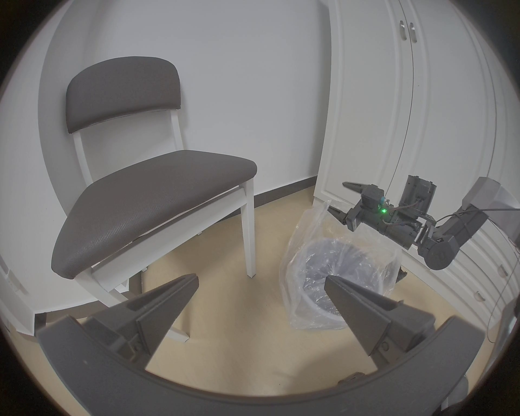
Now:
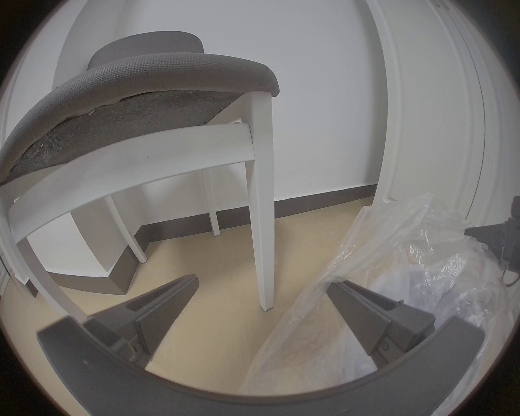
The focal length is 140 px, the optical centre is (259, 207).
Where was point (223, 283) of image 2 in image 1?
[219, 268]
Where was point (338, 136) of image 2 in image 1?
[286, 143]
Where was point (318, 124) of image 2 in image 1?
[270, 137]
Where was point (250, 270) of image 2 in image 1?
[234, 255]
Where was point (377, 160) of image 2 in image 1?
[318, 156]
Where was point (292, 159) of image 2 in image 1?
hidden
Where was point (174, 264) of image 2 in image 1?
[174, 265]
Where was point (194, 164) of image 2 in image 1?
[225, 213]
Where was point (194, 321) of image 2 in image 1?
[209, 298]
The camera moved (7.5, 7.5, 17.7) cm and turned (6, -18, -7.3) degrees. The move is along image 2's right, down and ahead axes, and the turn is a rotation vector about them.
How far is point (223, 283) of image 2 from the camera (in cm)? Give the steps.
In image 1: (219, 268)
Lens distortion: too large to triangulate
Depth by eye ≈ 37.8 cm
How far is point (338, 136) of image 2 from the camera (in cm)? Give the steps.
In image 1: (286, 143)
Lens distortion: too large to triangulate
Depth by eye ≈ 58.9 cm
